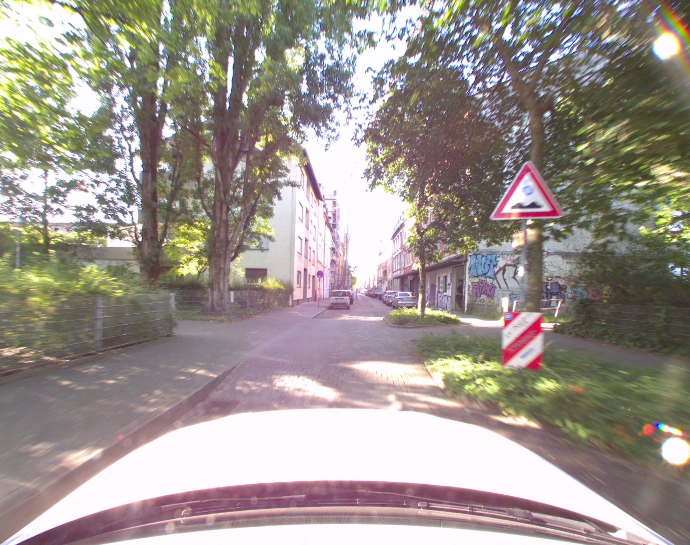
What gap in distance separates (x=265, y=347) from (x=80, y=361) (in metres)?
3.49

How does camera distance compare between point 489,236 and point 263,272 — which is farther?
point 263,272

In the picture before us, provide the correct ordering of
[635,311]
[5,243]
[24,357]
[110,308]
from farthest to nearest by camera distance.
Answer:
[5,243] > [635,311] > [110,308] > [24,357]

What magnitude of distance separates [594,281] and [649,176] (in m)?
8.97

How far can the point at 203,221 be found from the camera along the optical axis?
16.0 meters

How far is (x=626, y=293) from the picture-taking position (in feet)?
33.7

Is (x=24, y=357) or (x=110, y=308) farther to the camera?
(x=110, y=308)

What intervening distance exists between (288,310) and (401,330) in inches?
388

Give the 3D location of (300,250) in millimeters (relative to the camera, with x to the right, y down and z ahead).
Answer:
(-3903, -1826, 26858)

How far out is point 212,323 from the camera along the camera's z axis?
432 inches

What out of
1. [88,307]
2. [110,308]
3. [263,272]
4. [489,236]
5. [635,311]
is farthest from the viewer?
[263,272]

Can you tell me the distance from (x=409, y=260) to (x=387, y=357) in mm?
39821

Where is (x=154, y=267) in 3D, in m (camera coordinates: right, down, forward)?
(-8.83, -0.21, 13.78)

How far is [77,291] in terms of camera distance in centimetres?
502

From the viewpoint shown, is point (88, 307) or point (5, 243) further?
point (5, 243)

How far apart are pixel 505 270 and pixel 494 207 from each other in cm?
1850

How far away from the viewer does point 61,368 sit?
4447 mm

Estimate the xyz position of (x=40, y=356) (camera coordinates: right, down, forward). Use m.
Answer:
(-5.07, 1.38, 4.73)

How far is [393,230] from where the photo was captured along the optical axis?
215 feet

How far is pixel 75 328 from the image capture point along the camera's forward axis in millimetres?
5010

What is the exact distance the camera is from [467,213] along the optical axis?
892 centimetres

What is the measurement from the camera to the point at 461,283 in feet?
79.9

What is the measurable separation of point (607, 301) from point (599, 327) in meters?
1.08
